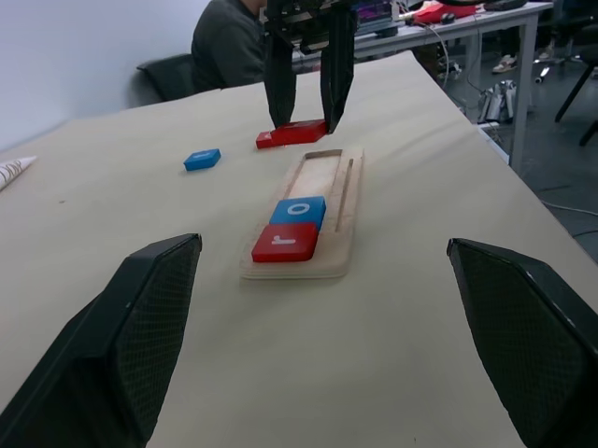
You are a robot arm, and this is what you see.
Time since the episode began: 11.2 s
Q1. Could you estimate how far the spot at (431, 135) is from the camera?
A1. 33.0 cm

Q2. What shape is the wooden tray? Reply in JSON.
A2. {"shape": "rectangular with rounded corners"}

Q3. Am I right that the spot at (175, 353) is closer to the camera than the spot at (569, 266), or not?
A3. Yes

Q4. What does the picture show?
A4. A robot gripper holds a red block above a pale table, near a wooden tray with a blue block and a red block in it.

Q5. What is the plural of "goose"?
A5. Geese

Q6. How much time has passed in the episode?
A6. 11.2 seconds have passed since the episode began.

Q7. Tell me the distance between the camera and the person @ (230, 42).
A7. 99.3 cm

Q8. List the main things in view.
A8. Table, wooden tray, red and blue blocks, black grippers, person

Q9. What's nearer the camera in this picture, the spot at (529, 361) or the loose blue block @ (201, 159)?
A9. The spot at (529, 361)

